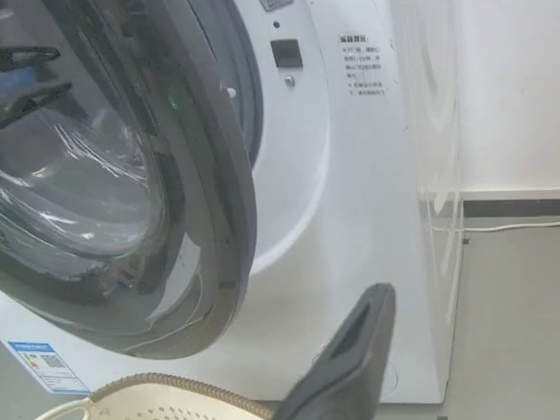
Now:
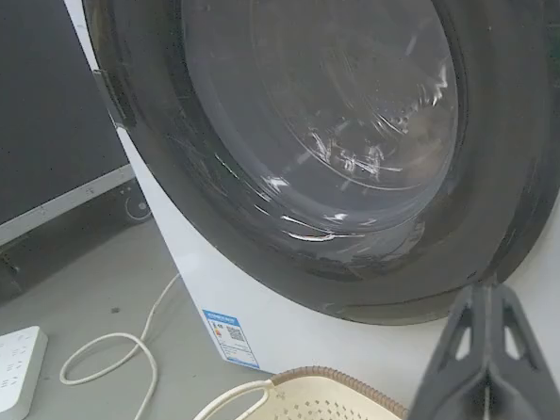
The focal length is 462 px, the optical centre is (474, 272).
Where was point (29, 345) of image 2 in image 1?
out of view
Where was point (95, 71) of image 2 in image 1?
out of view
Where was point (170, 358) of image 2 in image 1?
out of view
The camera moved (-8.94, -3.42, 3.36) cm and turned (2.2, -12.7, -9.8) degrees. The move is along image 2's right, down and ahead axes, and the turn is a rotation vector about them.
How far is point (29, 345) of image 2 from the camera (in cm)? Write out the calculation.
Match in image 1: out of view, so can't triangulate
Depth: about 84.1 cm
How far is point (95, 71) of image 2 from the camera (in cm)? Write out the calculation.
Match in image 1: out of view, so can't triangulate
Depth: about 45.7 cm
